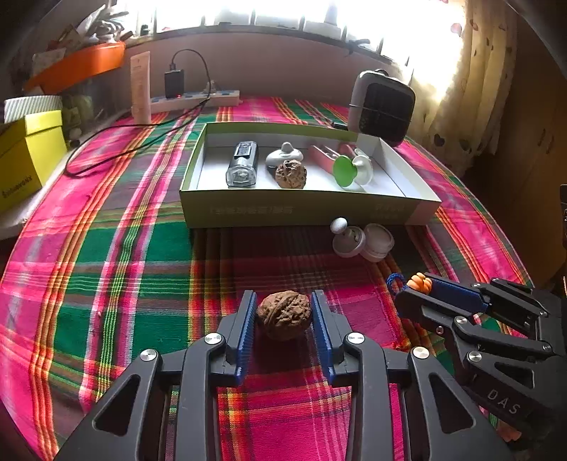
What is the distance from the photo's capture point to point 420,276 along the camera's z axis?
125mm

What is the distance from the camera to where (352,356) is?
7.1cm

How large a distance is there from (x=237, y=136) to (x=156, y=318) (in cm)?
22.0

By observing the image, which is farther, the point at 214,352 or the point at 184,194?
the point at 184,194

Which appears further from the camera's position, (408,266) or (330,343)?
(408,266)

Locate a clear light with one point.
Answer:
(243, 170)

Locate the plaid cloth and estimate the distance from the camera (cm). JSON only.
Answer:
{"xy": [106, 255], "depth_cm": 13.0}

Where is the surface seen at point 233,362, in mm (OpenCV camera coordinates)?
(-18, 45, 70)

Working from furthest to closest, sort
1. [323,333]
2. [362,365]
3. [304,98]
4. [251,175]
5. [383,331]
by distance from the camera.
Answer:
[304,98] > [251,175] > [383,331] > [323,333] > [362,365]

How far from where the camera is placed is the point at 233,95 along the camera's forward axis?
1.256 ft

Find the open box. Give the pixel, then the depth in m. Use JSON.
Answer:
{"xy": [308, 209], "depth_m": 0.161}

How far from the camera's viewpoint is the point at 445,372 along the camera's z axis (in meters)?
0.050

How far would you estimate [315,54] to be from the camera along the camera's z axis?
17.95 inches

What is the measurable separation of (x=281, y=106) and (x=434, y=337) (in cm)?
50.3

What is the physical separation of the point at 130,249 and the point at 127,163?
15.5cm

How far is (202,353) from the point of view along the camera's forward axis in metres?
0.068

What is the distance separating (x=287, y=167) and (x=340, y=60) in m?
0.585

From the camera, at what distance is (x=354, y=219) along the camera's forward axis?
177 millimetres

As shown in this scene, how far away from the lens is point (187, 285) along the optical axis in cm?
12.9

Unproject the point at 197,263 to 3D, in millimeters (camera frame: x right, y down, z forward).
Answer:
(-58, 15, 141)
